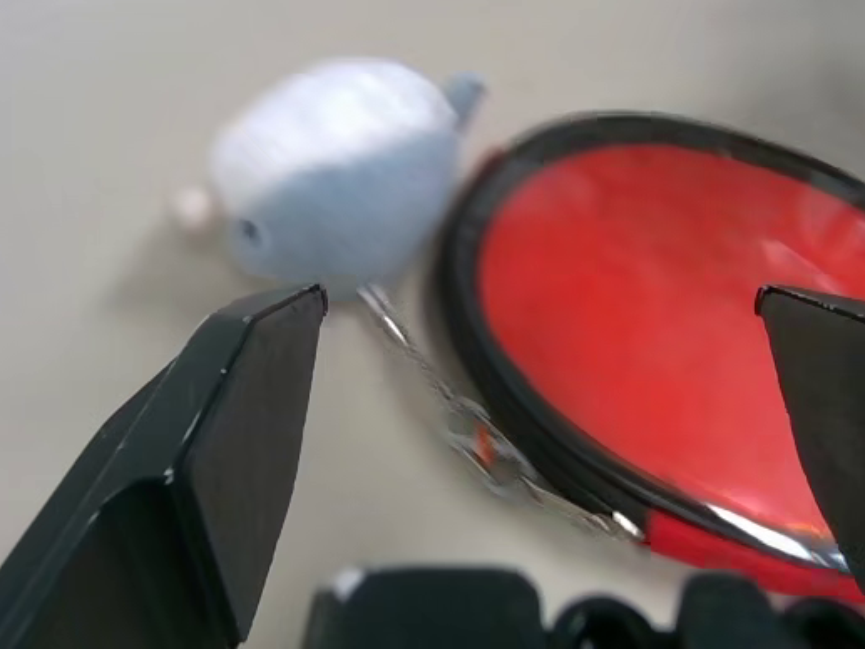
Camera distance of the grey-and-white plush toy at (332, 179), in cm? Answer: 19.1 cm, roughly.
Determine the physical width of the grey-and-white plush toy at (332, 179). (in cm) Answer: Looks like 6.8 cm.
